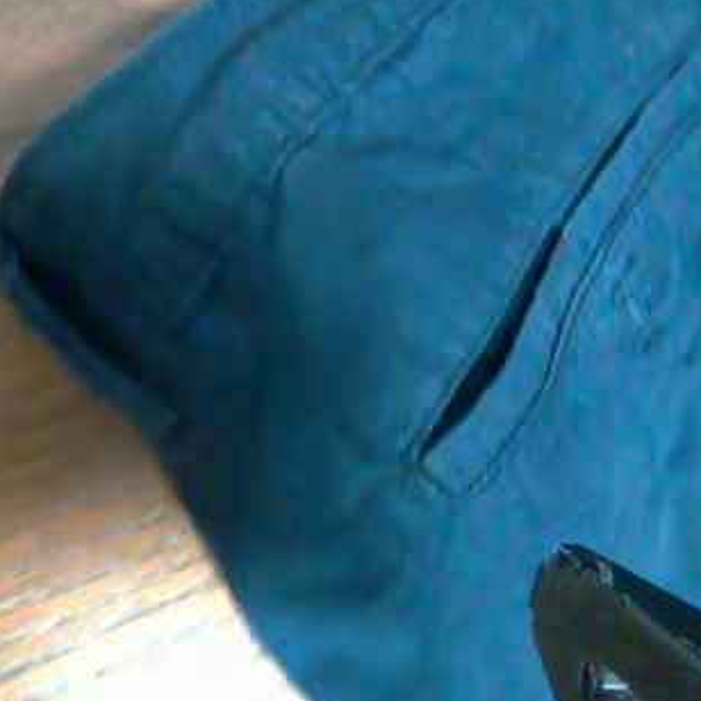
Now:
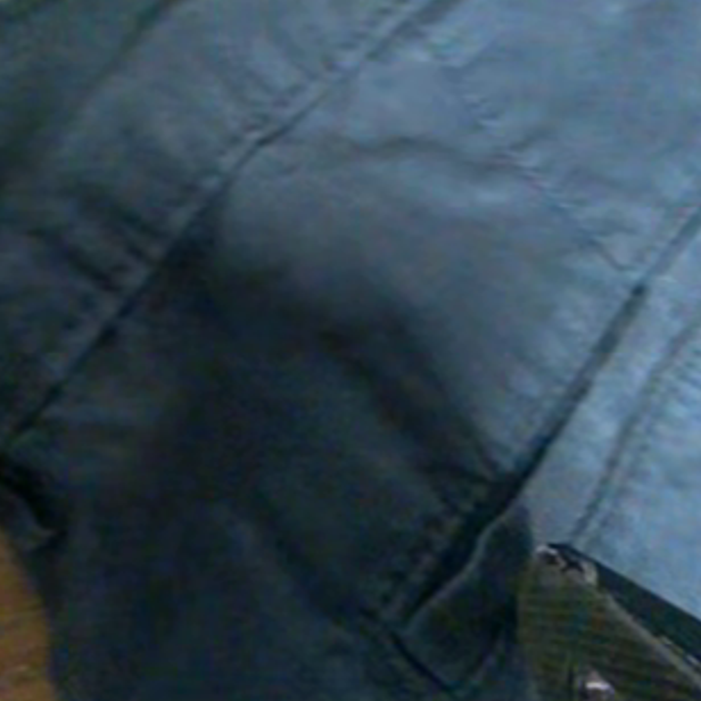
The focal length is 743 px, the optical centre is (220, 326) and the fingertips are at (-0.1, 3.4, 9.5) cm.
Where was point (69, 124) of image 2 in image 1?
[175, 145]
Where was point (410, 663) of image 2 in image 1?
[431, 484]
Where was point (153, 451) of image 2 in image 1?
[240, 364]
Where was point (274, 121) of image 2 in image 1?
[303, 134]
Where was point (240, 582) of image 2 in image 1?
[314, 447]
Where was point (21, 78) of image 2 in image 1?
[142, 118]
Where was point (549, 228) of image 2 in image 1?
[490, 196]
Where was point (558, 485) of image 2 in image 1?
[524, 362]
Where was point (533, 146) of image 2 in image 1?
[474, 140]
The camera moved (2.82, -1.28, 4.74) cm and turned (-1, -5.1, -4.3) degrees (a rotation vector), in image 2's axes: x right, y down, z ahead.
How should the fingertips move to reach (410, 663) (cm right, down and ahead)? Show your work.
In image 1: (431, 484)
Lens distortion: small
With the camera's turn undone = (431, 484) rotated by (1, 5.1, 4.3) degrees = (491, 493)
Parallax in y = 493 − 663 = -170 px
Pixels from centre = 493 − 326 = 167 px
Depth = (focal length × move down − pixels from centre × move ahead) ÷ parallax = (743 × (-1.28) − 167 × 4.74) ÷ (-170) = (-951.04 − 791.58) ÷ (-170) = -1742.62 ÷ (-170) = 10.3 cm
Right of the camera = (x − centre x) × depth ÷ focal length = (410 − 220) × 10.3 ÷ 743 = 2.6 cm
Down from the camera = (y − centre y) × depth ÷ focal length = (663 − 326) × 10.3 ÷ 743 = 4.7 cm
Offset = (right, down, depth) − fingertips = (2.6, 4.7, 10.3) − (-0.1, 3.4, 9.5) = (2.7, 1.3, 0.8) cm
Would closing now pinch that exact spot? maybe
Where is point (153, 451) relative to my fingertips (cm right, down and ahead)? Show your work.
In image 1: (240, 364)
Lens distortion: small
With the camera's turn undone = (240, 364) rotated by (1, 5.1, 4.3) degrees = (304, 355)
Parallax in x = 304 − 153 = 151 px
Pixels from centre = 304 − 220 = 84 px
Depth = (focal length × move right − pixels from centre × move ahead) ÷ parallax = (743 × 2.82 − 84 × 4.74) ÷ 151 = (2095.26 − 398.16) ÷ 151 = 1697.1 ÷ 151 = 11.2 cm
Right of the camera = (x − centre x) × depth ÷ focal length = (153 − 220) × 11.2 ÷ 743 = -1.0 cm
Down from the camera = (y − centre y) × depth ÷ focal length = (451 − 326) × 11.2 ÷ 743 = 1.9 cm
Offset = (right, down, depth) − fingertips = (-1.0, 1.9, 11.2) − (-0.1, 3.4, 9.5) = (-0.9, -1.5, 1.7) cm
Would closing now pinch that exact spot? no
